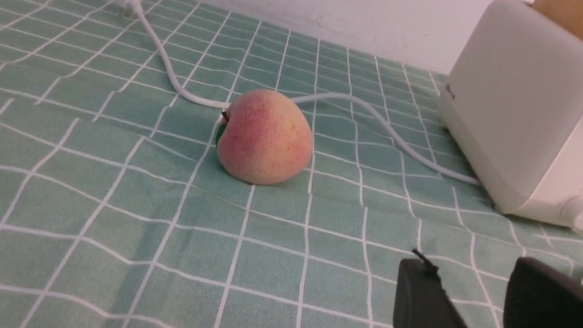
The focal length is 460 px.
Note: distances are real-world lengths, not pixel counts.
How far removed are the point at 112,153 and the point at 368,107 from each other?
28.4cm

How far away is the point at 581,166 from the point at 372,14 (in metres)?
0.433

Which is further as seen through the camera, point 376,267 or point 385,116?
point 385,116

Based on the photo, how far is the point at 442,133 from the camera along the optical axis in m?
0.567

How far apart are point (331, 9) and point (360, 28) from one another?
0.057 metres

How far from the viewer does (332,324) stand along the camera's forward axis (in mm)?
280

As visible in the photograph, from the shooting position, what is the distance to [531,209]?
0.412 m

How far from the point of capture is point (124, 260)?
10.23 inches

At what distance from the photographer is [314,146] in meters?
0.449

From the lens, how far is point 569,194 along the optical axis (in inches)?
16.10

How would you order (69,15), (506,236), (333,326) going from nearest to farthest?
(333,326)
(506,236)
(69,15)

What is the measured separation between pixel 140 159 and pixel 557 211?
366mm

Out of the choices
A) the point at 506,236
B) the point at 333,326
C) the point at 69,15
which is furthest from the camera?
the point at 69,15

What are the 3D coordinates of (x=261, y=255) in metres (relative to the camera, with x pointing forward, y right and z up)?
(0.302, -0.020, -0.061)

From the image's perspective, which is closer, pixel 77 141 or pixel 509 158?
pixel 77 141

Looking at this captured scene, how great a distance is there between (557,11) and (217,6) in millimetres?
474

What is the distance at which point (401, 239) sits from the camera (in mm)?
373

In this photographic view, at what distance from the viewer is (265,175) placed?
0.345 m

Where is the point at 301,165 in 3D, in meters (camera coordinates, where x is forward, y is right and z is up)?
(0.355, 0.007, -0.001)

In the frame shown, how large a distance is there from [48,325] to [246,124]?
176 mm

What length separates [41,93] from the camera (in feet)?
1.189

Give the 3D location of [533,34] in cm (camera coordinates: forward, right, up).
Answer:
(43.3, 22.7, 12.2)

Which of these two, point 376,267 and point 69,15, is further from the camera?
point 69,15
